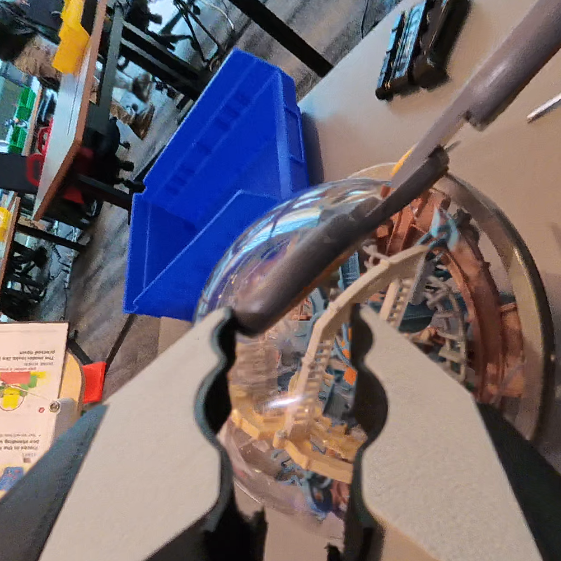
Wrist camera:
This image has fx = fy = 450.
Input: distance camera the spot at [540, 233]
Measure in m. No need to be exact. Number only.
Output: 0.31
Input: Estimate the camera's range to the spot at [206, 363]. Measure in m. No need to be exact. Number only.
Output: 0.10
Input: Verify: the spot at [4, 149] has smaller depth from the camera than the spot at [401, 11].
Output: no
